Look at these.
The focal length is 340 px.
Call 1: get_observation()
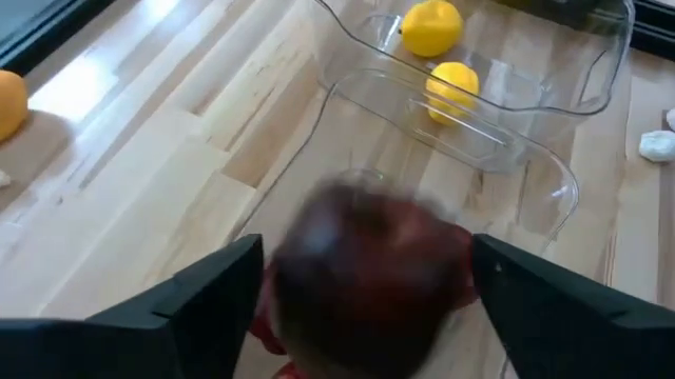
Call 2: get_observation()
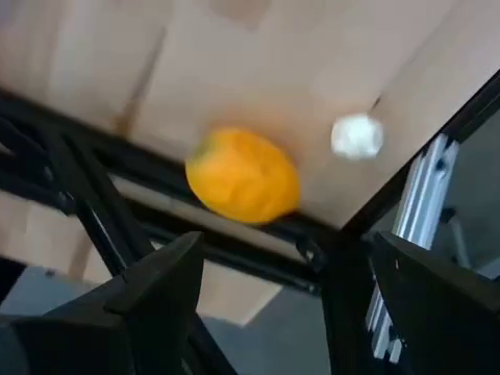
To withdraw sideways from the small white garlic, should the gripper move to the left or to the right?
Left.
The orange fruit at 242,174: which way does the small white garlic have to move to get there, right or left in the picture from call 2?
Left.
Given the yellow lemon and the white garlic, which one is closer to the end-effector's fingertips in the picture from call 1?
The yellow lemon.
